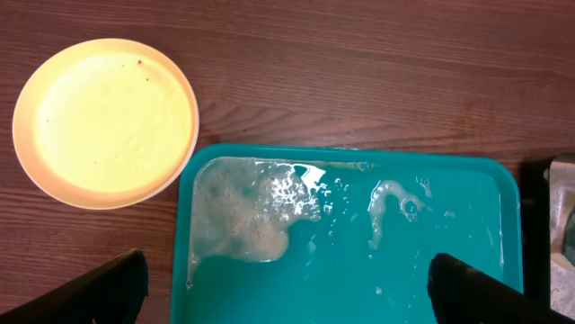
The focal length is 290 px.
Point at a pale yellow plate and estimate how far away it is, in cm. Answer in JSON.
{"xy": [106, 121], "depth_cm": 32.8}
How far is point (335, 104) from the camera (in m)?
0.370
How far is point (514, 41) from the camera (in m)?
0.406
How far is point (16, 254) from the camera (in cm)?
31.3
